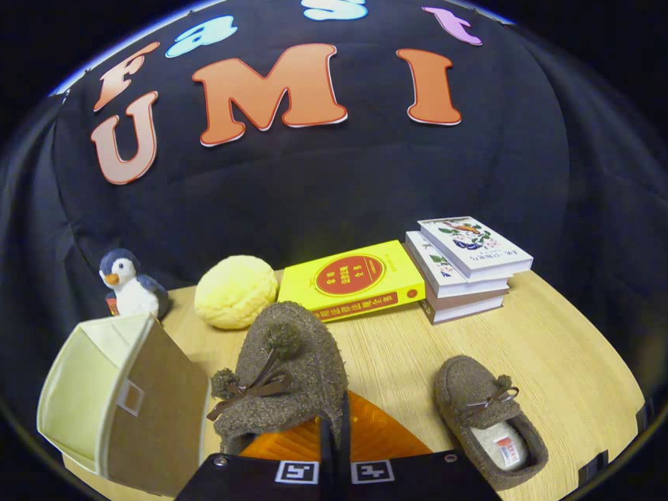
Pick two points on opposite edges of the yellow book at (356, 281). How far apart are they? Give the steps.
Real size ≈ 26.1 cm
Endpoints: (278, 300), (417, 268)
Apparent size = √((417 − 278)² + (300 − 268)²) = 143 px
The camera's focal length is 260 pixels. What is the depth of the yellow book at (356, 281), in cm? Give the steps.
Depth = focal length × real size / apparent size = 260 × 26.1 / 143 = 47.5 cm
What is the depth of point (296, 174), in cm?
56.1
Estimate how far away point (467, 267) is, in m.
0.396
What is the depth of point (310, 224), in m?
0.649
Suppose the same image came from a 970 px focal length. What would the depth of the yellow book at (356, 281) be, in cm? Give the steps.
Depth = focal length × real size / apparent size = 970 × 26.1 / 143 = 177.0 cm
